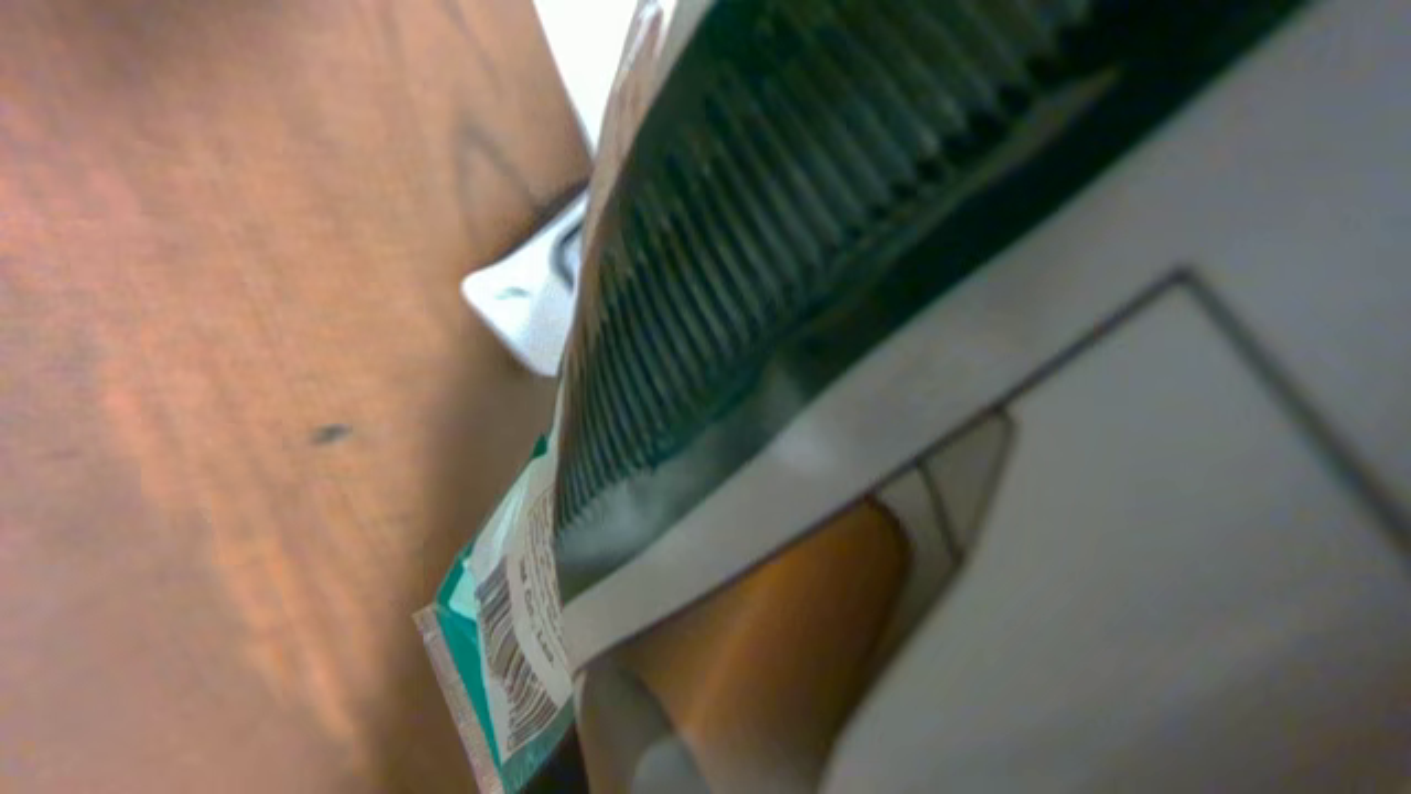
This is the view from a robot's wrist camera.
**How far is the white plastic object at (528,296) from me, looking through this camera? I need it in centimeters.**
43.5 cm

